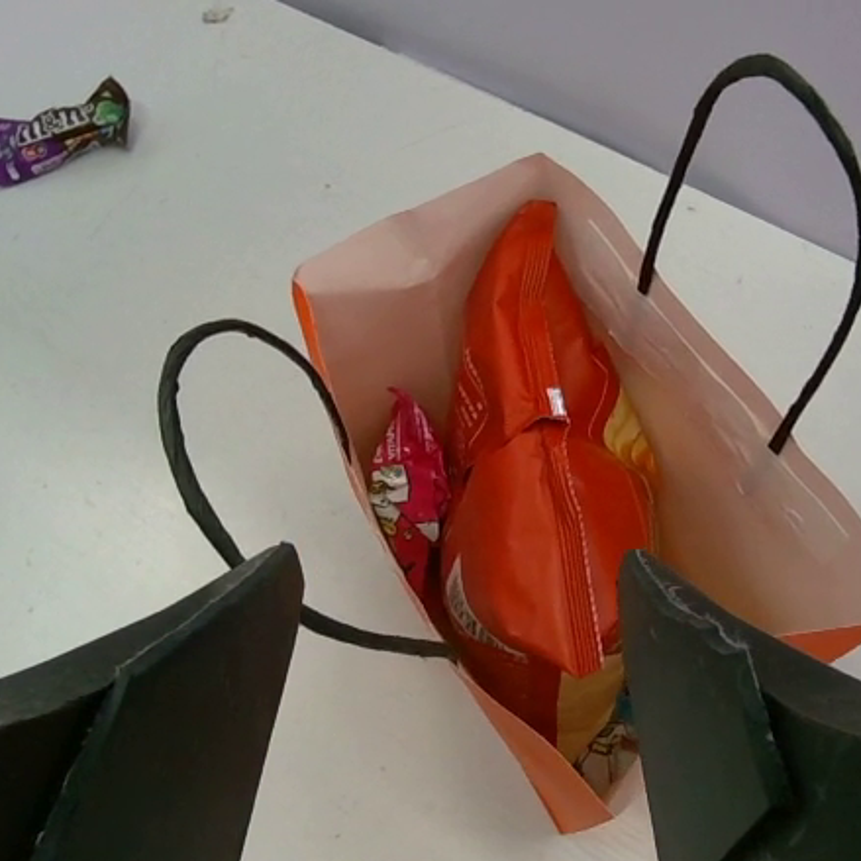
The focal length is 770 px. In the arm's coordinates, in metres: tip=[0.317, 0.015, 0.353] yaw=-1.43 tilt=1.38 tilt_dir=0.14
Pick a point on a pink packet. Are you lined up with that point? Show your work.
Pink packet: pixel (408, 491)
Spot straight below the gripper: (477, 782)
Error right in the image ≈ -0.029 m
Error up in the image ≈ 0.094 m
Image right, in the arm's axes = (cos(yaw), sin(yaw)) = (cos(-1.43), sin(-1.43)) = (0.140, -0.990)
Image up, in the arm's axes = (-sin(yaw), cos(yaw)) = (0.990, 0.140)
Move = error right × image right + error up × image up = -0.029 × (0.140, -0.990) + 0.094 × (0.990, 0.140) = (0.089, 0.042) m
Target = tip + move = (0.317, 0.015) + (0.089, 0.042) = (0.406, 0.057) m
Length of the move = √(0.089² + 0.042²) = 0.098 m
Lined up (within 0.02 m)? 0.098 ≥ 0.02, so no
